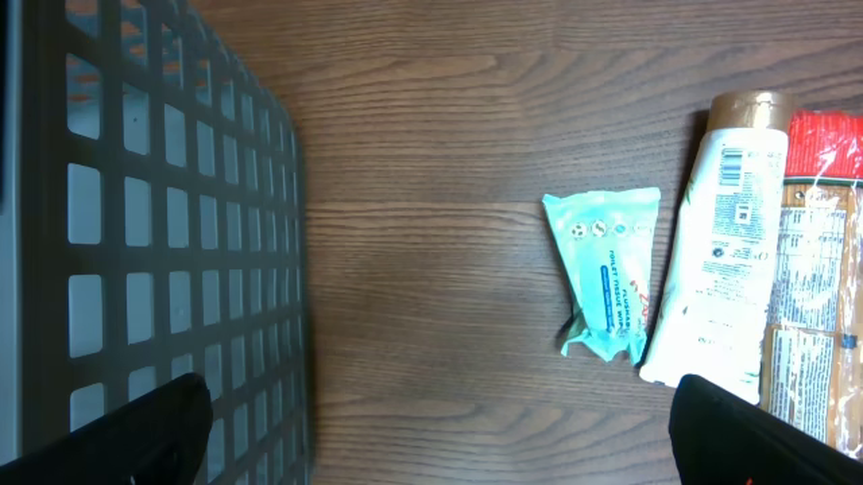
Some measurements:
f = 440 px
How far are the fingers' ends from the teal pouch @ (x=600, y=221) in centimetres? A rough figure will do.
26
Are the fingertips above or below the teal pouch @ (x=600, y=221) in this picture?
below
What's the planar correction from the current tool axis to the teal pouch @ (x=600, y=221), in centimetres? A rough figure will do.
right 12; down 5
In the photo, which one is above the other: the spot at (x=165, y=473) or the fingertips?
the fingertips
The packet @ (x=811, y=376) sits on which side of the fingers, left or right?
right
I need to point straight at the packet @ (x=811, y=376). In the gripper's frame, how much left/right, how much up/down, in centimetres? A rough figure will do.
right 25; down 13
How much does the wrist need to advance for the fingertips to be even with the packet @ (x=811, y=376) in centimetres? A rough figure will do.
15
